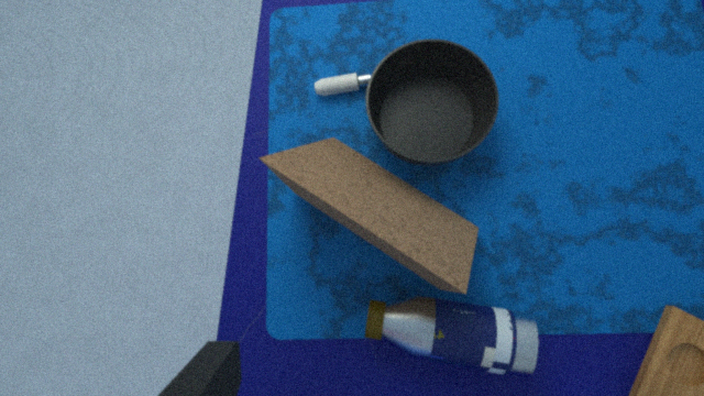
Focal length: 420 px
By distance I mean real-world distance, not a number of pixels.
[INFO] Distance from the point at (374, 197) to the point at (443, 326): 4.3 inches
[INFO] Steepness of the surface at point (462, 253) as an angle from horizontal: 61 degrees
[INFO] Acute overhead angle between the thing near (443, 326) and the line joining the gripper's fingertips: 9 degrees
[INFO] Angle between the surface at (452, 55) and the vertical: 8 degrees
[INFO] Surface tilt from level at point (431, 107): 0 degrees
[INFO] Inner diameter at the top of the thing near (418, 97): 4.1 inches
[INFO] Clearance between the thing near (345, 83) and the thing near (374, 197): 1.6 inches
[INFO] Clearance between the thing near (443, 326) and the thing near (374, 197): 0.3 inches
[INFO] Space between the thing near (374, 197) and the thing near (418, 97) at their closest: 0.6 inches
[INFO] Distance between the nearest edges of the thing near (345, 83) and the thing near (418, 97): 0.5 inches
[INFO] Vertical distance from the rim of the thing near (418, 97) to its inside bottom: 1.7 inches
